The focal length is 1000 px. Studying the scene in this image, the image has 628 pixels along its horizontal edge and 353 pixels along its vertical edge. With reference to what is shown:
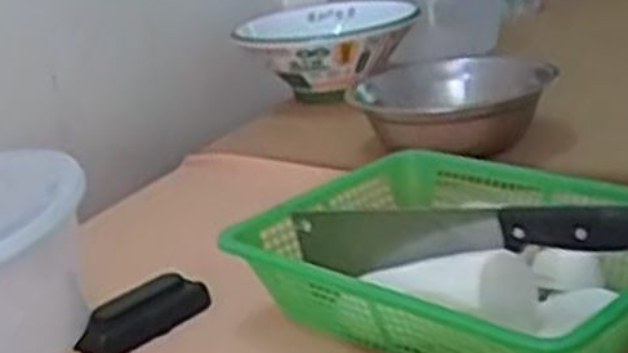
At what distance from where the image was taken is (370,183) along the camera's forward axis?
84.7cm

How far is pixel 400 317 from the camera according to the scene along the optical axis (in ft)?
2.059

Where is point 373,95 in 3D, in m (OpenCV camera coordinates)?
(0.063, -0.085, 1.064)

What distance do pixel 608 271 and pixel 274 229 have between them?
251 mm

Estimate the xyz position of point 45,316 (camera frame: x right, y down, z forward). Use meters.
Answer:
(-0.198, 0.103, 0.732)

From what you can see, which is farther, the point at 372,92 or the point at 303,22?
the point at 303,22

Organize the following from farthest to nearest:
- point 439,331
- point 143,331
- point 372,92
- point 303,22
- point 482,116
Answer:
point 303,22, point 372,92, point 482,116, point 143,331, point 439,331

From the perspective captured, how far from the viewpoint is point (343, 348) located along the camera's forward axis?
72.1 cm

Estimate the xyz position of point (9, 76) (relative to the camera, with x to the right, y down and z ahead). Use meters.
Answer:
(-0.323, -0.106, 1.061)

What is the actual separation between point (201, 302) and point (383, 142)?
1.052 ft

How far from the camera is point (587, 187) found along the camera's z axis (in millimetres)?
755

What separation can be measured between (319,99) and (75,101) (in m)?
0.312

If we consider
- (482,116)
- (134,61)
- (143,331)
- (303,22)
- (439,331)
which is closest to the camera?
(439,331)

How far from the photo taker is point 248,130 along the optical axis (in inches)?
44.59

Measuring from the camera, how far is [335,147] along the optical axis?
109.7 centimetres

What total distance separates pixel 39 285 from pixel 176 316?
0.117 meters

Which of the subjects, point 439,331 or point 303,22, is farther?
point 303,22

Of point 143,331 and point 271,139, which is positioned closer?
point 143,331

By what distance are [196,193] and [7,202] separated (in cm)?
28.4

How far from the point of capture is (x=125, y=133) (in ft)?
3.961

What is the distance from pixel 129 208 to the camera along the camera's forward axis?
3.396 feet

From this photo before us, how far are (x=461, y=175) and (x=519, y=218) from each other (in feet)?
0.694

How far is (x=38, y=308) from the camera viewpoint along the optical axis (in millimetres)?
730
